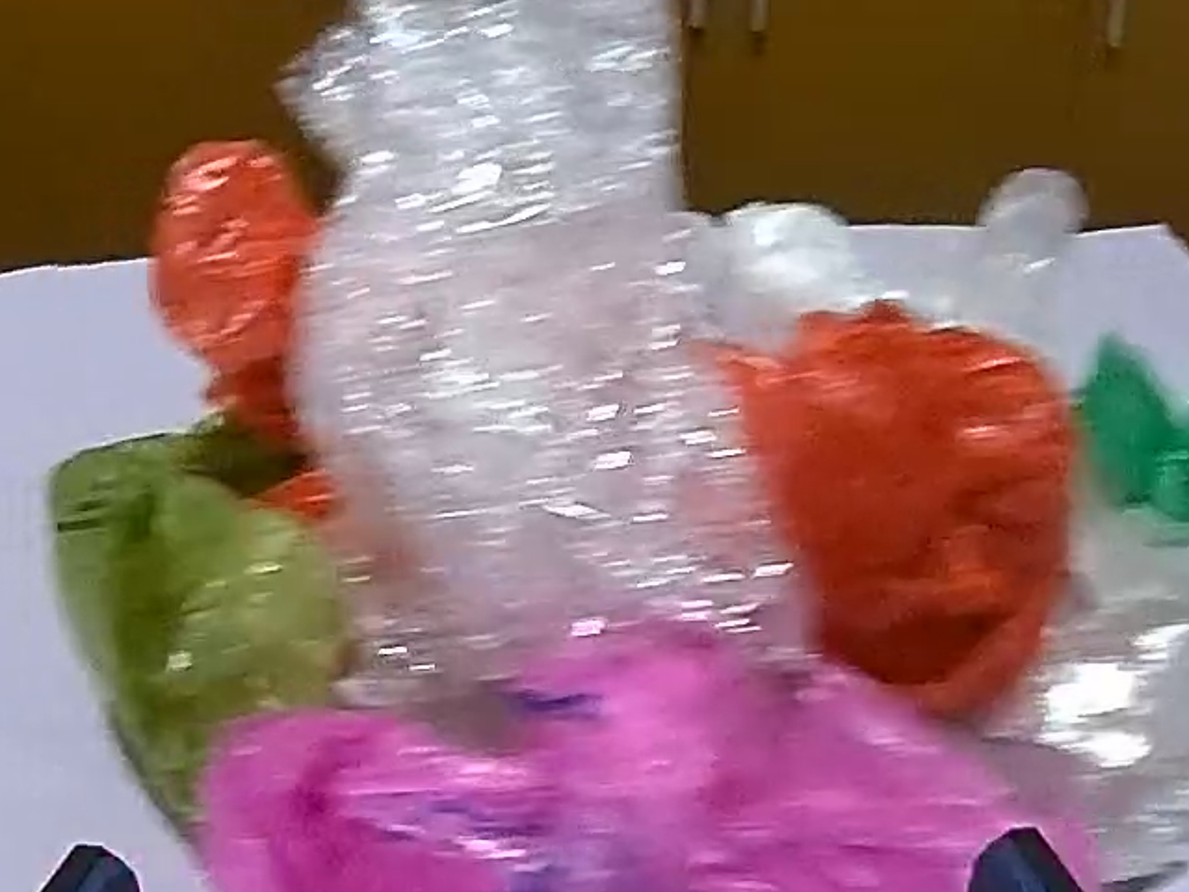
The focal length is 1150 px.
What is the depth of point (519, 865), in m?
0.151
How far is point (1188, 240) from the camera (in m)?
1.138
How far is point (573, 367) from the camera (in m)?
0.193
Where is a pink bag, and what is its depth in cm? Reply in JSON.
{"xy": [692, 829], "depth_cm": 16.0}
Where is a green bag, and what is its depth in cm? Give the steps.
Position in the image: (207, 612)
Opposite edges: (86, 658), (332, 556)
Apparent size = √((332 − 86)² + (658 − 556)²) = 266 px
Real size ≈ 5.3 cm
Distance = focal length × real size ÷ apparent size = 1150 × 5.3 ÷ 266 = 22.9 cm
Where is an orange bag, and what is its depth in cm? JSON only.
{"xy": [909, 452], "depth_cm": 18.7}
